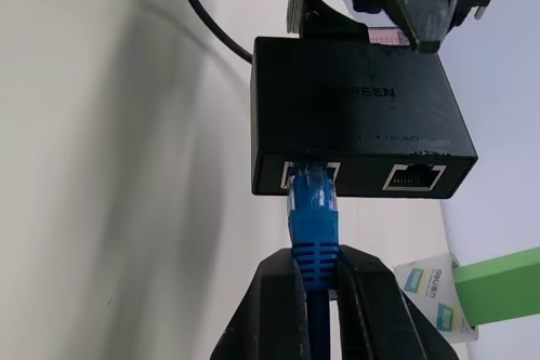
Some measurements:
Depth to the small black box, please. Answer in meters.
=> 0.126
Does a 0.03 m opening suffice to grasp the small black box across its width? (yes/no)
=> No
